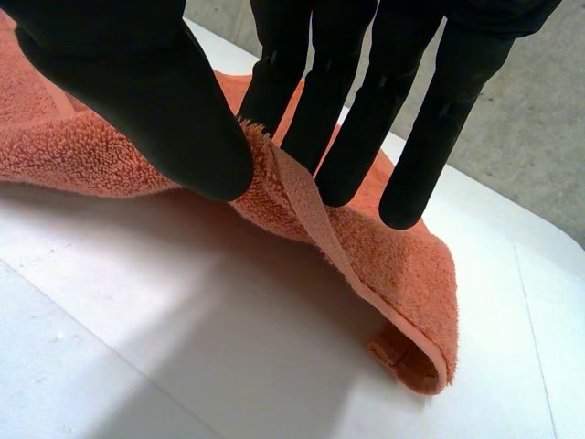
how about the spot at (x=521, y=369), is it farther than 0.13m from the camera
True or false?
true

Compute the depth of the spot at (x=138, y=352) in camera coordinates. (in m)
0.140m

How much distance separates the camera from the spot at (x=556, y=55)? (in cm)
47.2cm

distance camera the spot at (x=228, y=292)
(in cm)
17.9cm

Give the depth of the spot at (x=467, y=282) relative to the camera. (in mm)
292mm

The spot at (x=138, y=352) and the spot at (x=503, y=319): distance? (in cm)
25.5cm

